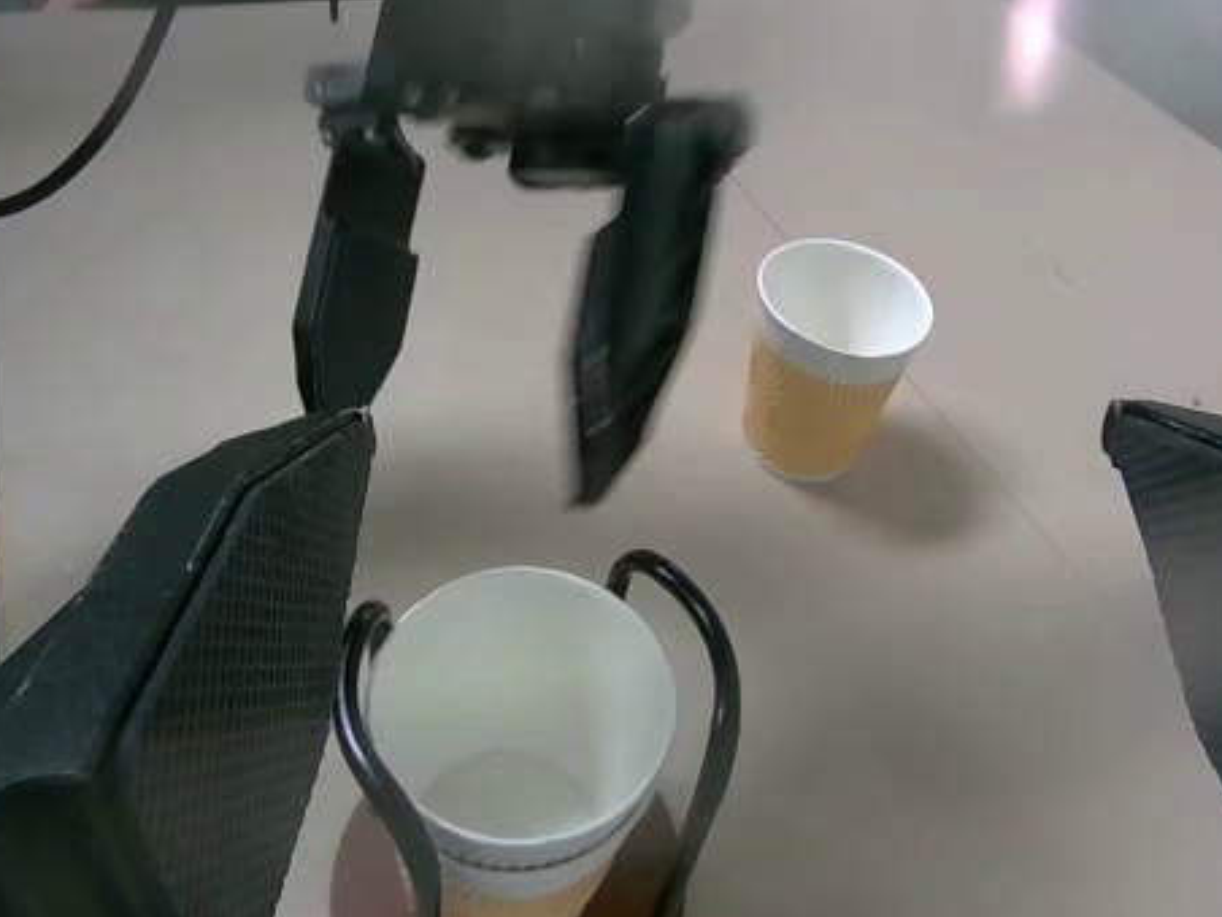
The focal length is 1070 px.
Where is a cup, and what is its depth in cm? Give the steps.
Pixel: (844, 315)
Edge pixels: (826, 480), (850, 243)
Span in the image = sqrt((850 - 826)^2 + (480 - 243)^2) = 238 px
True span ≈ 10.1 cm
Distance from the camera = focal length * true span / span in the image = 1070 * 10.1 / 238 = 45.4 cm
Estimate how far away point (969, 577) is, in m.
0.433
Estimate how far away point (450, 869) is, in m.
0.236
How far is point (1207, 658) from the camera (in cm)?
8.6
